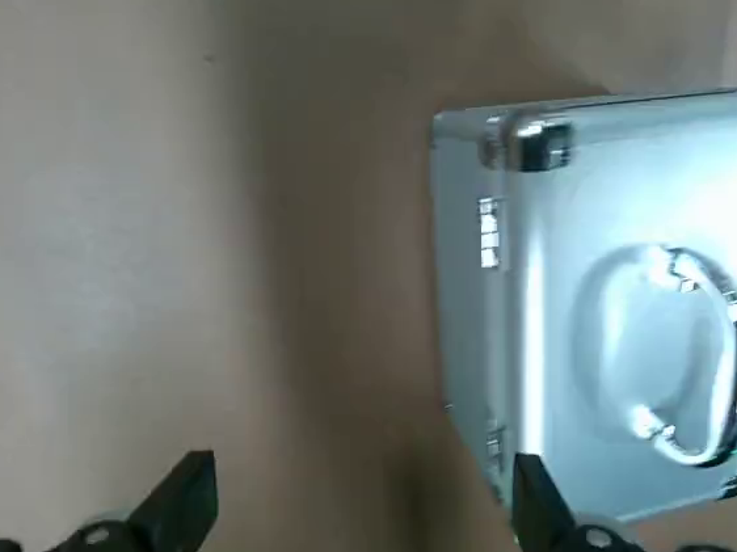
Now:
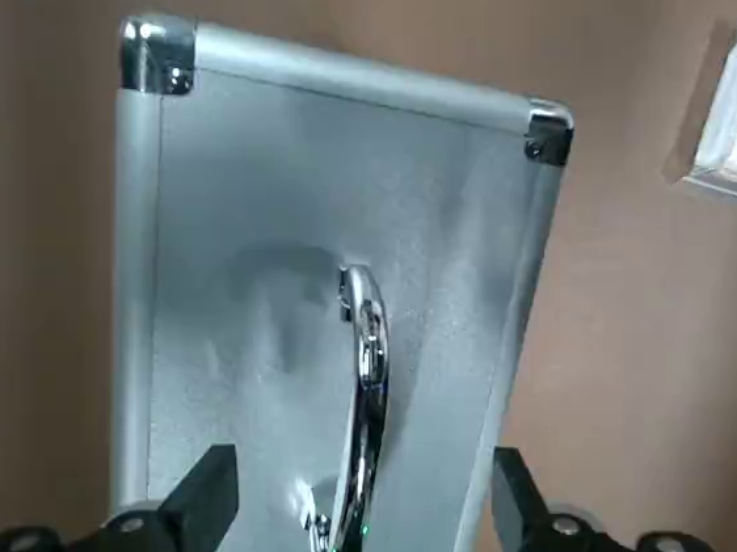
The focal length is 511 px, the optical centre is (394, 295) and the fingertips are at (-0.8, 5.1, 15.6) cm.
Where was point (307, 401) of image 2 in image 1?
[640, 351]
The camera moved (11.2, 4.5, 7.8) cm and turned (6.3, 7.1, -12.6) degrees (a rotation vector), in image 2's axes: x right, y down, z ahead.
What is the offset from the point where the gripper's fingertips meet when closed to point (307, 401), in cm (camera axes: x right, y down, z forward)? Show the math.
Match in image 1: (640, 351)
Lens distortion: small
Corrected for the turn = (640, 351) rotated by (-6.3, -7.1, 12.6) degrees = (548, 449)
Parallax in x = 548 - 307 = 241 px
Pixels from centre = 548 - 394 = 154 px
Depth = (focal length · move right - pixels from centre · move ahead) / parallax = (511 · 11.2 - 154 · 7.8) / 241 = (5723.2 - 1201.2) / 241 = 4522 / 241 = 18.8 cm
Right of the camera = (x - centre x) · depth / focal length = (307 - 394) · 18.8 / 511 = -3.2 cm
Down from the camera = (y - centre y) · depth / focal length = (401 - 295) · 18.8 / 511 = 3.9 cm
From the fingertips = (right, down, depth) - fingertips = (-3.2, 3.9, 18.8) - (-0.8, 5.1, 15.6) = (-2.4, -1.2, 3.2) cm
Would closing now pinch that exact spot? no
